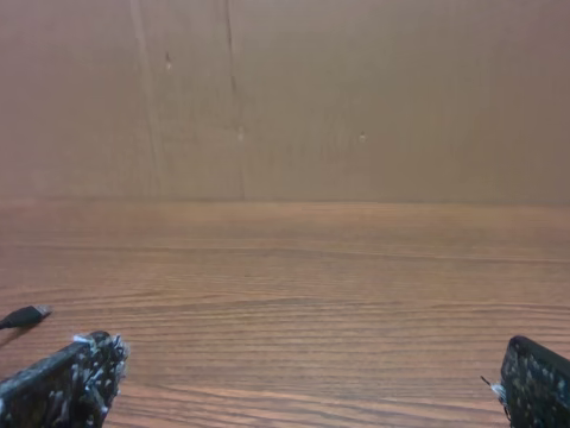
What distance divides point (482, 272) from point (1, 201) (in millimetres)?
787

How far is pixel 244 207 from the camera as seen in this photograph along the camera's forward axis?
634 millimetres

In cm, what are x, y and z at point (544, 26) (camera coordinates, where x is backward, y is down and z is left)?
(-47.8, -24.8, -34.3)

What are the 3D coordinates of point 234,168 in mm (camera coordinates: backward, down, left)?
(-640, -75, 81)

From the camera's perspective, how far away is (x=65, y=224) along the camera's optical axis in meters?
0.618

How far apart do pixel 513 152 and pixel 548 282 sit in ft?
0.765

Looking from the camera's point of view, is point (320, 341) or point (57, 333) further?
point (57, 333)

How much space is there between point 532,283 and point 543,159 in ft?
0.813

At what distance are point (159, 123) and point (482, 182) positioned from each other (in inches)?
20.42

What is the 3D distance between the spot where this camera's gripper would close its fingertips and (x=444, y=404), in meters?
0.244

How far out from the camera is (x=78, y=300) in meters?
0.436

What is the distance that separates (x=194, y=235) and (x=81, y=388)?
1.578 feet

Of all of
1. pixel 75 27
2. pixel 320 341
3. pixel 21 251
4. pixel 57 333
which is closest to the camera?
pixel 320 341

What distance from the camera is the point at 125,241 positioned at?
1.811 feet

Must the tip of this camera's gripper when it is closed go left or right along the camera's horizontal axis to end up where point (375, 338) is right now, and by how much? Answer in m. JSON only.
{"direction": "right", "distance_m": 0.076}

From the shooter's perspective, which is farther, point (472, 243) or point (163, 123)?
point (163, 123)

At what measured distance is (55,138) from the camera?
2.203ft

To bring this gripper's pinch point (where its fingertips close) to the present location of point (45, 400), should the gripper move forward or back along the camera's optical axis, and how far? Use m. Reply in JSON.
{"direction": "back", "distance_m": 0.024}

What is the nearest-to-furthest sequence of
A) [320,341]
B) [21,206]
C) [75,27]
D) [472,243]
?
[320,341], [472,243], [75,27], [21,206]

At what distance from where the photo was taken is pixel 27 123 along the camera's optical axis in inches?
26.26

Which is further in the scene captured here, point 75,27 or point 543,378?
point 75,27

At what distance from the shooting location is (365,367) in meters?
0.319

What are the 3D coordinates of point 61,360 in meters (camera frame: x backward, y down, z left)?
(-0.079, 0.029, 0.044)

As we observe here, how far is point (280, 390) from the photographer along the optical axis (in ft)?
1.007

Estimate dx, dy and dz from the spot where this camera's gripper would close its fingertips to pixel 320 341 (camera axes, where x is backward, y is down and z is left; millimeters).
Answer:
(-255, 82, -25)

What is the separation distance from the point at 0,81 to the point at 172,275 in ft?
1.509

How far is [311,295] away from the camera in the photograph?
413 mm
